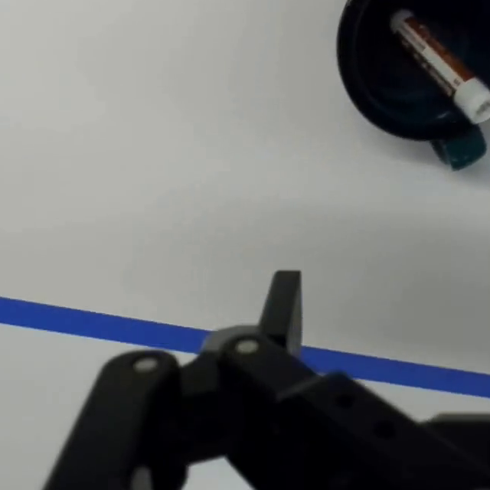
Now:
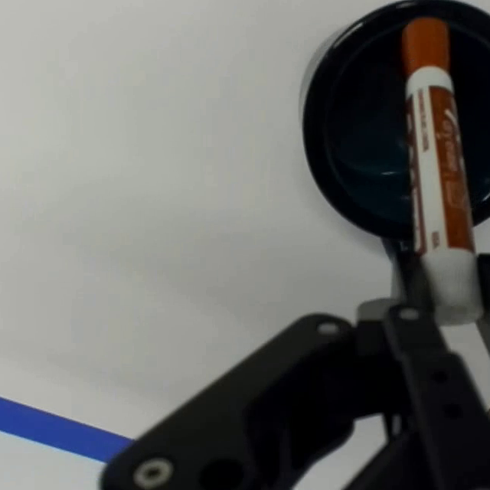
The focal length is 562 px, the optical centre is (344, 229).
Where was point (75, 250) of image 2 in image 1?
[212, 199]
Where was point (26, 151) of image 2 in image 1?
[160, 132]
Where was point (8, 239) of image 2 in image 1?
[165, 201]
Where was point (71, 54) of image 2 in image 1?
[171, 49]
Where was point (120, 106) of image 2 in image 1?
[215, 78]
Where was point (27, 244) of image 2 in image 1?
[178, 202]
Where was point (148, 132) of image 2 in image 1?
[239, 92]
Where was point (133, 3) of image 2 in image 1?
out of view
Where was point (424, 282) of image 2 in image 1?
on the gripper
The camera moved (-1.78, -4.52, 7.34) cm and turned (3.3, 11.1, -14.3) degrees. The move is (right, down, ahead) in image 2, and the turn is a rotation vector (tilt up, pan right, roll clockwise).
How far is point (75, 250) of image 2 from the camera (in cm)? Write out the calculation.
In image 1: (212, 199)
Lens distortion: small
Corrected for the turn = (212, 199) rotated by (-3.3, -11.1, 14.3) degrees = (100, 182)
Disparity in y = 182 - 250 = -68 px
Pixels from centre = 182 - 229 = -47 px
Depth = (focal length × move down - pixels from centre × move ahead) / disparity = (562 × (-4.52) - (-47) × 7.34) / (-68) = (-2540.24 - (-344.98)) / (-68) = -2195.26 / (-68) = 32.3 cm
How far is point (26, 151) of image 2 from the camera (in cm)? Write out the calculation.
In image 1: (160, 132)
Lens distortion: small
Corrected for the turn = (160, 132) rotated by (-3.3, -11.1, 14.3) degrees = (63, 99)
Disparity in y = 99 - 151 = -52 px
Pixels from centre = 99 - 229 = -130 px
Depth = (focal length × move down - pixels from centre × move ahead) / disparity = (562 × (-4.52) - (-130) × 7.34) / (-52) = (-2540.24 - (-954.2)) / (-52) = -1586.04 / (-52) = 30.5 cm
